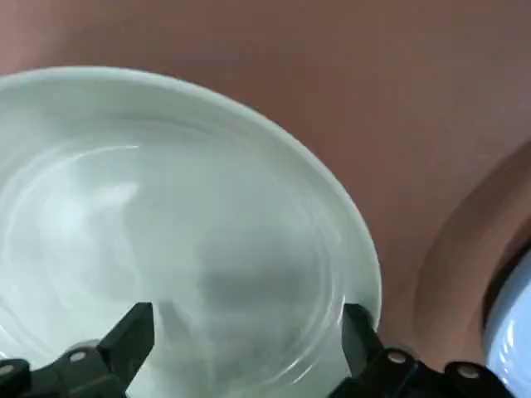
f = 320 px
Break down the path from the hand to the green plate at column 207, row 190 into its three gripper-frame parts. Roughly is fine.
0.02 m left; 0.06 m up; 0.01 m back
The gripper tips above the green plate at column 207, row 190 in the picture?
no
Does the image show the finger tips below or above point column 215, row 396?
above
